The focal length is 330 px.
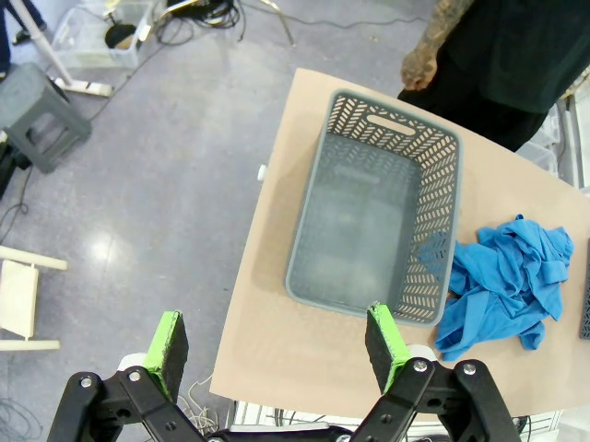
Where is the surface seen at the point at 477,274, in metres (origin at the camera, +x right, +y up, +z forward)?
(0.316, -0.090, 0.517)

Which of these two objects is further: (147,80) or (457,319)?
(147,80)

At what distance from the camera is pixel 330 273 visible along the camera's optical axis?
527 mm

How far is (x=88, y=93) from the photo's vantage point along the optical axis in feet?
4.510

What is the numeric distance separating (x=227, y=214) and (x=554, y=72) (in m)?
1.255

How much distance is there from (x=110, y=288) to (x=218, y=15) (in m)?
1.494

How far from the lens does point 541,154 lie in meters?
1.701

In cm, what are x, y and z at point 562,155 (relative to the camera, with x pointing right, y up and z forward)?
(196.6, 49.8, 184.9)

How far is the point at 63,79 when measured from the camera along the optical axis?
1.270m

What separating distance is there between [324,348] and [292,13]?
1.779 metres

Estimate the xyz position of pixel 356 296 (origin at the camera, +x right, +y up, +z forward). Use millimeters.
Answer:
(99, -119, 527)

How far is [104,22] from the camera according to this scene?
4.735 ft

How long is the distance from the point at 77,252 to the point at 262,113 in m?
1.050

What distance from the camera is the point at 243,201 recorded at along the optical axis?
140.4 centimetres

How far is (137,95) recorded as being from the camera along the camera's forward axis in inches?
55.60

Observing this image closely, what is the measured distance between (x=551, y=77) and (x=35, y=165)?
1.875 metres

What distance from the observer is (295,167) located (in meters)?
0.552

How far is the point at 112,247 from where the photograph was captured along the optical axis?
1275 millimetres

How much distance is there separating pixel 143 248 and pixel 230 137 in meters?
0.613

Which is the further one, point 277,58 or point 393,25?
point 393,25

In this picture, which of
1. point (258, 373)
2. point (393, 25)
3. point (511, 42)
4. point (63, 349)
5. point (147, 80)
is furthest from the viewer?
point (393, 25)

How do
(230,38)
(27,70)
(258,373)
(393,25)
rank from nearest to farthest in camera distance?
(258,373)
(27,70)
(230,38)
(393,25)
